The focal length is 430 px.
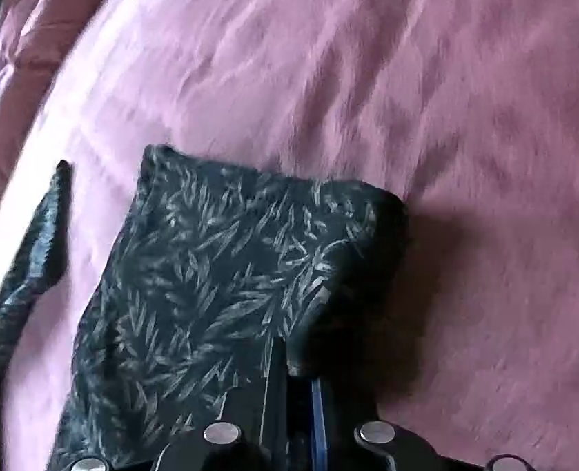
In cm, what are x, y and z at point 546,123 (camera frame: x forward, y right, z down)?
(9.2, 6.5, -2.9)

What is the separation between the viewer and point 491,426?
3.25 inches

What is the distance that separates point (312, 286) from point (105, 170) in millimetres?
241

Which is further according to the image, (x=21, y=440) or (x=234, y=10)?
(x=21, y=440)

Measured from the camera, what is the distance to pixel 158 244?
0.615ft

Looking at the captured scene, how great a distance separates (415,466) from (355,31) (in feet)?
0.483

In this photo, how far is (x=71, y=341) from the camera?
255 mm

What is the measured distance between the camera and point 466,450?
0.278 ft

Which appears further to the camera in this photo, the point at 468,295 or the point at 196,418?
the point at 196,418

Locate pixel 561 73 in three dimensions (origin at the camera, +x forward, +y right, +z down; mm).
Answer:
(91, 71, -43)

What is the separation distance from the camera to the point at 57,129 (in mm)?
546

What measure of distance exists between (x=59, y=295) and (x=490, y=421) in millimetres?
309

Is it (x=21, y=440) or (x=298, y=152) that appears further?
(x=21, y=440)

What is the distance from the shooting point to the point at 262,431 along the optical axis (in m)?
0.078

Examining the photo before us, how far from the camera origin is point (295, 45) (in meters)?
0.176

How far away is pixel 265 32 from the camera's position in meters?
0.198

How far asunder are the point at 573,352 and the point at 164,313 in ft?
0.485

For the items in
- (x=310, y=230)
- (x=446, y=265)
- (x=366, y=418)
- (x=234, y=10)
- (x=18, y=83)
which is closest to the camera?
(x=366, y=418)

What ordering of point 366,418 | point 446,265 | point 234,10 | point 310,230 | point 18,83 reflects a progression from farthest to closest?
point 18,83, point 234,10, point 310,230, point 446,265, point 366,418

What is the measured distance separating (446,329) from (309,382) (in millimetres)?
36

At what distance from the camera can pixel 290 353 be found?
108mm

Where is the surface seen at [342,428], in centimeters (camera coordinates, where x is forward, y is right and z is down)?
(7.9, 1.0, 3.8)

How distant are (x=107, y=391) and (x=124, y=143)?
179 mm
